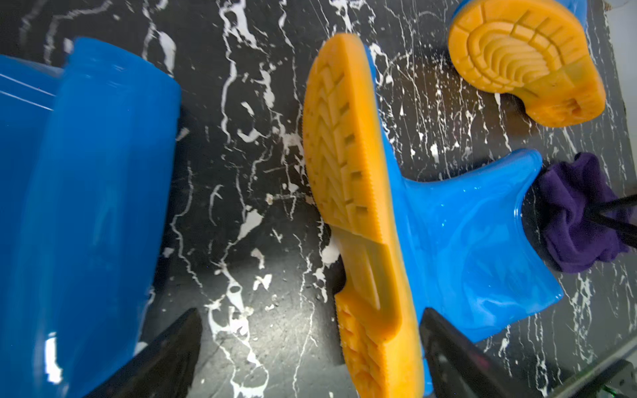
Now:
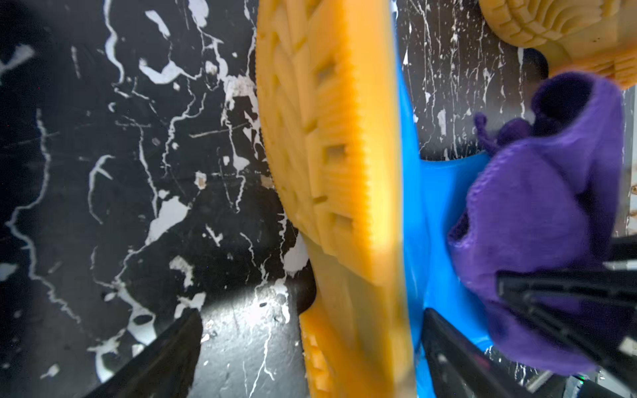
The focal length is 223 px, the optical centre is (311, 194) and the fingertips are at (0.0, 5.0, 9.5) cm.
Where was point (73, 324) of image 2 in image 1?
[198, 288]
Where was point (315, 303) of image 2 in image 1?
[345, 287]
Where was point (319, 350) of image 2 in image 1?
[351, 315]
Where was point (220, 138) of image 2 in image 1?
[281, 172]
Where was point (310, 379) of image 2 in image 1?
[344, 343]
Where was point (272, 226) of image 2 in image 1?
[314, 230]
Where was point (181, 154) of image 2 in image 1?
[258, 183]
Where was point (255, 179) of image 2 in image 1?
[302, 198]
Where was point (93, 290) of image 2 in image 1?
[209, 267]
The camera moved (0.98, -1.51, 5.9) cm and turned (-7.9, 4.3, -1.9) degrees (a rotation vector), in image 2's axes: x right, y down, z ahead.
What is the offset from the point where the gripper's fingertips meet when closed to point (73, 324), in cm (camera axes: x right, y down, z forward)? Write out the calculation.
In image 1: (198, 288)
Lens distortion: small
With the camera's turn undone = (198, 288) rotated by (7.9, -4.3, 1.9) degrees = (179, 253)
Disparity in x = 179 - 73 = 106 px
Pixels from centre = 179 - 311 = -132 px
Depth = (focal length * move right - pixels from centre * move ahead) / disparity = (223 * 0.98 - (-132) * 5.9) / 106 = (218.54 - (-778.8)) / 106 = 997.34 / 106 = 9.4 cm
Right of the camera ≈ -10.1 cm
Down from the camera ≈ 5.2 cm
Offset = (right, down, depth) - fingertips = (-10.1, 5.2, 9.4) - (0.0, 5.0, 9.5) = (-10.1, 0.2, -0.1) cm
Between the fingers? no
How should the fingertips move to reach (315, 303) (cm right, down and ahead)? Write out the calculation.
In image 1: (345, 287)
Lens distortion: small
With the camera's turn undone = (345, 287) rotated by (7.9, -4.3, 1.9) degrees = (324, 253)
Disparity in y = 253 - 303 = -50 px
Pixels from centre = 253 - 194 = 59 px
Depth = (focal length * move down - pixels from centre * move ahead) / disparity = (223 * (-1.51) - 59 * 5.9) / (-50) = (-336.73 - 348.1) / (-50) = -684.83 / (-50) = 13.7 cm
Right of the camera ≈ 0.2 cm
Down from the camera ≈ 6.3 cm
Offset = (right, down, depth) - fingertips = (0.2, 6.3, 13.7) - (0.0, 5.0, 9.5) = (0.2, 1.3, 4.2) cm
Between the fingers? no
